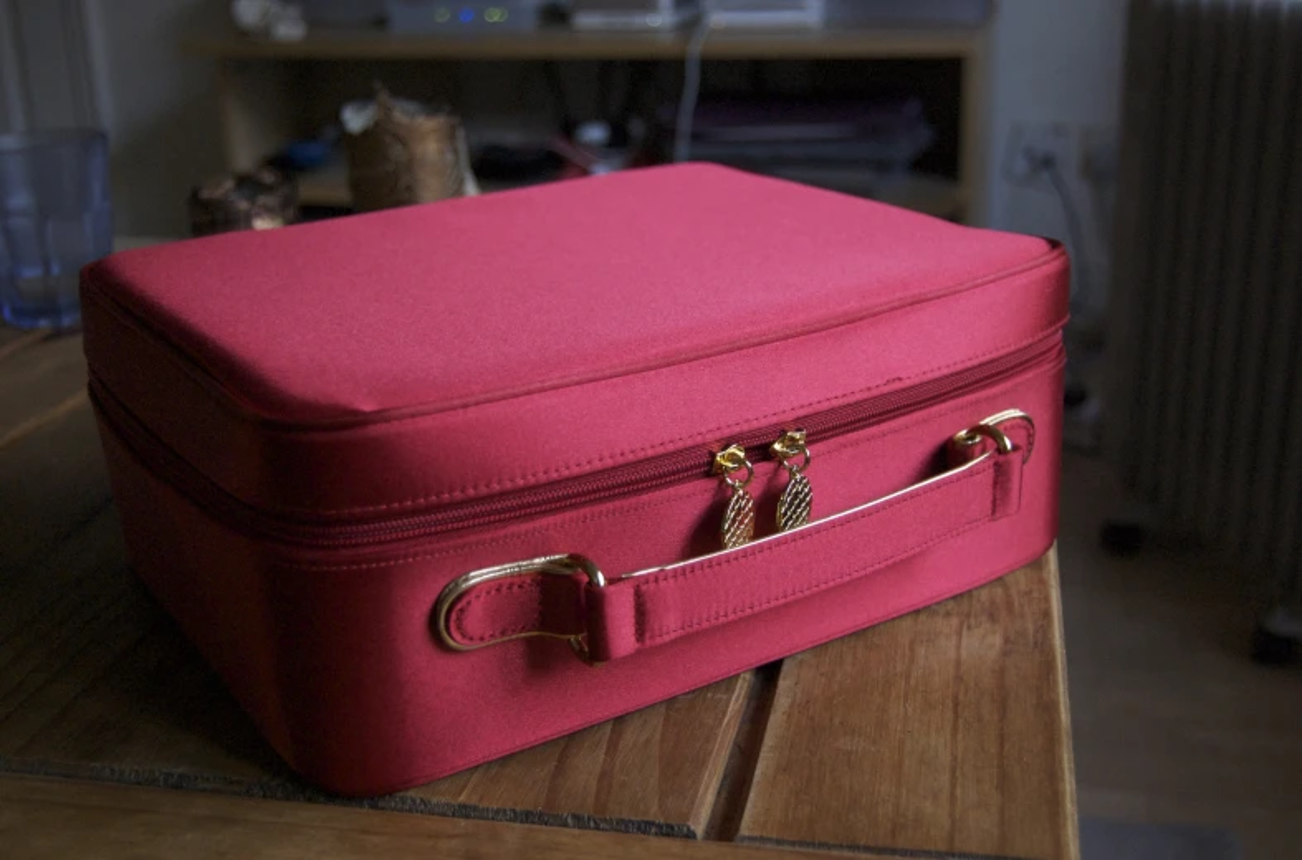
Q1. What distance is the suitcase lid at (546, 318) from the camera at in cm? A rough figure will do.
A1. 68 cm.

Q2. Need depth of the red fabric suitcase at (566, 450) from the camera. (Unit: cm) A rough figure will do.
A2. 64 cm.

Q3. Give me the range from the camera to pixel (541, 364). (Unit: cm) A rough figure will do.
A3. 64 cm.

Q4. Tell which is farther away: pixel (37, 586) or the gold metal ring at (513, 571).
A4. Pixel (37, 586).

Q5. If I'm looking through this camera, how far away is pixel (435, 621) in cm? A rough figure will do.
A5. 64 cm.

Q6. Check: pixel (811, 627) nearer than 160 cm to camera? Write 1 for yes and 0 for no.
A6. 1

